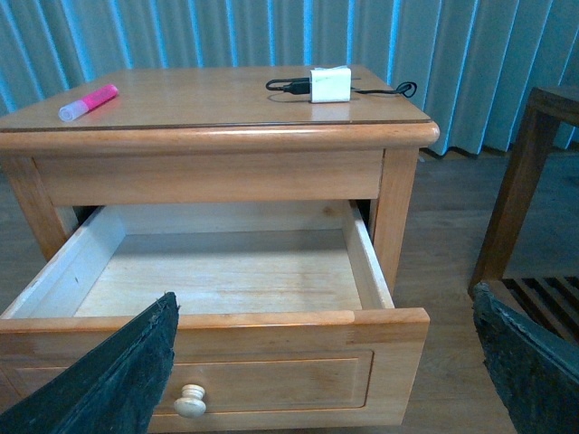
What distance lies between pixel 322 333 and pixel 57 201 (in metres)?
0.340

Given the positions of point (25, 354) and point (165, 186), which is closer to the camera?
point (25, 354)

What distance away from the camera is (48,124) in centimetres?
36.9

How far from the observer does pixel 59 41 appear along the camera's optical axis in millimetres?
1400

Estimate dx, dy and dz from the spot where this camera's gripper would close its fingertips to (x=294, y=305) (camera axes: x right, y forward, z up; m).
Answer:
(-0.003, 0.309, -0.073)

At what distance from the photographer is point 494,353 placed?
0.291 feet

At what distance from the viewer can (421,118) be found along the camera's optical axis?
37.0cm

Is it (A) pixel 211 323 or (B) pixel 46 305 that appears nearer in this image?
(A) pixel 211 323

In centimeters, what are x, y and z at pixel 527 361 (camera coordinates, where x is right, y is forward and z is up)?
(5.2, 7.7, -3.0)

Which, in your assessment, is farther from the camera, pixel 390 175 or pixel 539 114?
pixel 539 114

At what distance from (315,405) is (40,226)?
369 mm

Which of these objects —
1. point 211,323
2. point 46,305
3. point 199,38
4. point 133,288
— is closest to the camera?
point 211,323

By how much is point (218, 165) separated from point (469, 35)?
157.9 centimetres

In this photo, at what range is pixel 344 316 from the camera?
258 millimetres

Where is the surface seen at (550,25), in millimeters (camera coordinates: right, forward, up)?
(1112, 1527, 837)

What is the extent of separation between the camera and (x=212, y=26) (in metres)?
1.439

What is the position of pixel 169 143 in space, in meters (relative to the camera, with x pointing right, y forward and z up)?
(-0.119, 0.355, 0.077)

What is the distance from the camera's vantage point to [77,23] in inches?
54.67

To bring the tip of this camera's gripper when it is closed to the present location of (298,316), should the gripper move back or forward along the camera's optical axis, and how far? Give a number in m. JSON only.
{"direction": "forward", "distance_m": 0.158}

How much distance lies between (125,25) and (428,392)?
5.247 ft

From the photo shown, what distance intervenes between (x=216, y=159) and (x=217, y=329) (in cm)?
19.2

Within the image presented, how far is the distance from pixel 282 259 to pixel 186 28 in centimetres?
131.4

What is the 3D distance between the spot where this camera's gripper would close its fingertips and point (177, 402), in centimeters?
22.2

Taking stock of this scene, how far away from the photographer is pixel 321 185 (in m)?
0.403

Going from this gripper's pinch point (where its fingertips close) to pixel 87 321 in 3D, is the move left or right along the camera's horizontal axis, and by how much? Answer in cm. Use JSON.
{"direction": "left", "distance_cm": 15.4}

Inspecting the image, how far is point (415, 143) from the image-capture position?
366 mm

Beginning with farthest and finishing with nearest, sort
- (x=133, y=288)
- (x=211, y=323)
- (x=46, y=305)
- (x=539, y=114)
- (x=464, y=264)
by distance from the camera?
(x=464, y=264)
(x=539, y=114)
(x=133, y=288)
(x=46, y=305)
(x=211, y=323)
